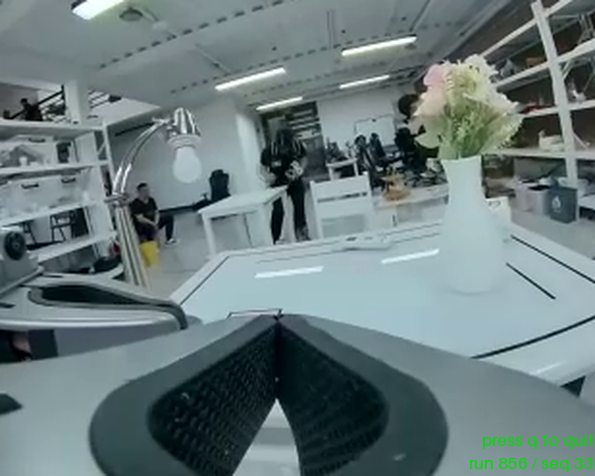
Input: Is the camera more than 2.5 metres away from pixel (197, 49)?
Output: Yes.
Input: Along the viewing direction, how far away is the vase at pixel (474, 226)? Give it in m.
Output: 0.39 metres.
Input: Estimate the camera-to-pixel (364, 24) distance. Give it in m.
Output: 3.67 metres.
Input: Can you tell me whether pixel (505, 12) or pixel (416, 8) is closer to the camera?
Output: Pixel (505, 12).
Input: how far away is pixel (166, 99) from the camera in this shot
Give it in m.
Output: 4.48 metres.
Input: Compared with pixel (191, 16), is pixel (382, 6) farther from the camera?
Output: Yes.
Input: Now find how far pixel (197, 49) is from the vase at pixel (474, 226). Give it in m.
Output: 4.37 metres.
